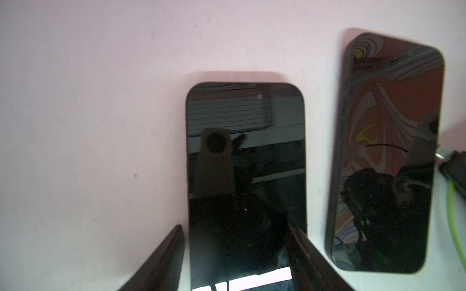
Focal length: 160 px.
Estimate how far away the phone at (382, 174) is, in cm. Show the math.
Actual size ≈ 14.6 cm
Endpoints: (373, 271), (395, 38)
Apparent size = √((395 − 373)² + (271 − 38)²) = 234 px
Distance from the camera = focal length × actual size / apparent size = 160 × 14.6 / 234 = 10.0 cm
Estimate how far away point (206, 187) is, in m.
0.090
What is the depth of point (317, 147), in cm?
10.9
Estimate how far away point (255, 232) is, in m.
0.092
